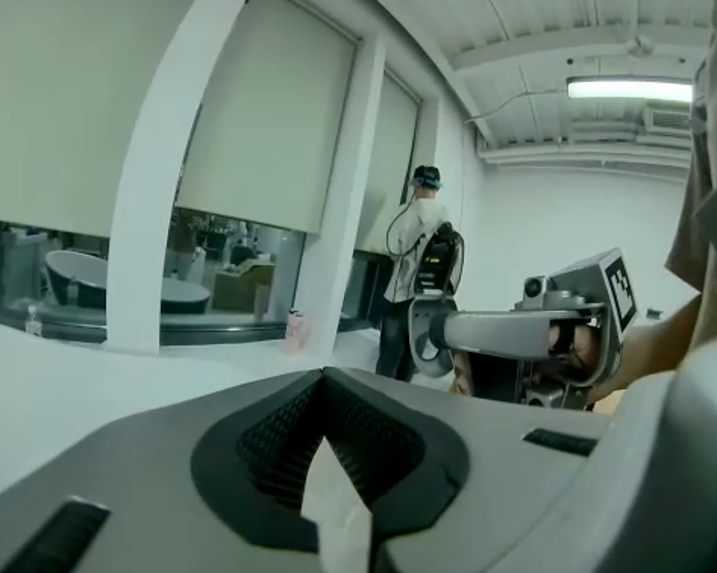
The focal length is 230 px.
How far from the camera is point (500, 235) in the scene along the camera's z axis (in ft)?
8.847

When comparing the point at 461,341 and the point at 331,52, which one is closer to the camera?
the point at 461,341

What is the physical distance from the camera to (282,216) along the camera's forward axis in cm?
109.7

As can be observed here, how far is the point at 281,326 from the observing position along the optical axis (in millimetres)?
1471

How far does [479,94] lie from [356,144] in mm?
1746

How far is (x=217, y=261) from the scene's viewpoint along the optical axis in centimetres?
108.3

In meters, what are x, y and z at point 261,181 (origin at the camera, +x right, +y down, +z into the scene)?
(-0.464, -0.507, 0.965)

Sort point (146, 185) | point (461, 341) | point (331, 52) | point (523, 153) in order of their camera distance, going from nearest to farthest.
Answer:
1. point (461, 341)
2. point (146, 185)
3. point (331, 52)
4. point (523, 153)

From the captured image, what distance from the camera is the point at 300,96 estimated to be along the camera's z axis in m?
0.958

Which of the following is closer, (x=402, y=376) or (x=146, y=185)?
(x=146, y=185)

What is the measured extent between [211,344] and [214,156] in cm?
96.9

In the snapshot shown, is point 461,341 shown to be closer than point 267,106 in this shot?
Yes

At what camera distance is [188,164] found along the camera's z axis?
0.712 m

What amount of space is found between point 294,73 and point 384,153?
2.798 ft

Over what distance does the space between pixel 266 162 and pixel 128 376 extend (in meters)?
1.103

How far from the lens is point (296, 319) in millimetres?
1202

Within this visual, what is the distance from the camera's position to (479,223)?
9.135 feet

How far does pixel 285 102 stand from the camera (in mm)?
915

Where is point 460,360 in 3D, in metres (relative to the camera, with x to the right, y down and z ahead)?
(0.082, 0.060, 0.180)

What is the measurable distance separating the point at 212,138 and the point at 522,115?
299.1 centimetres

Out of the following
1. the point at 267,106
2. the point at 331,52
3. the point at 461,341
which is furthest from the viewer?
the point at 331,52

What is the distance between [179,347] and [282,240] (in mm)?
847

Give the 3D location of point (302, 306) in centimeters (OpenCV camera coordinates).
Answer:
(-34.1, 13.1, 138.2)
